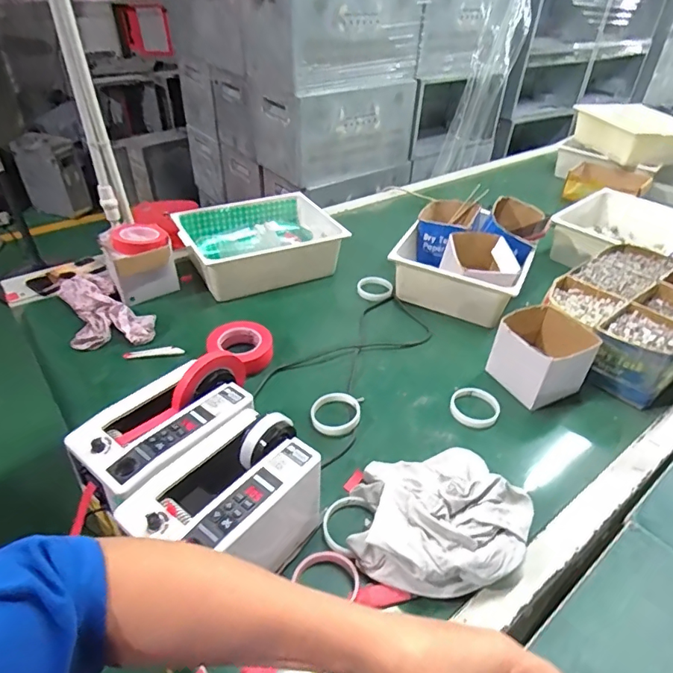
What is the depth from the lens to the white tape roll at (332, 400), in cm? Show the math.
Edges: (309, 414), (360, 414)
Real size across the line of sight: about 8.8 cm
Size in the image = 360 - 309 = 51 px
Focal length: about 480 px
Depth = focal length * real size / size in the image = 480 * 8.8 / 51 = 82.8 cm
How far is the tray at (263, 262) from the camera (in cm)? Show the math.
Edges: (192, 262), (344, 227)
Real size across the line of sight: about 39.4 cm
Size in the image = sqrt((344 - 192)^2 + (262 - 227)^2) = 156 px
Depth = focal length * real size / size in the image = 480 * 39.4 / 156 = 121.2 cm
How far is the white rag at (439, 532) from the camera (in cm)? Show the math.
Edges: (346, 539), (527, 539)
Real size across the line of sight: about 24.7 cm
Size in the image = 527 - 346 = 181 px
Depth = focal length * real size / size in the image = 480 * 24.7 / 181 = 65.5 cm
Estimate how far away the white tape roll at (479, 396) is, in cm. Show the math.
Edges: (449, 408), (500, 408)
Real size across the line of sight: about 9.2 cm
Size in the image = 500 - 449 = 51 px
Depth = focal length * real size / size in the image = 480 * 9.2 / 51 = 86.6 cm
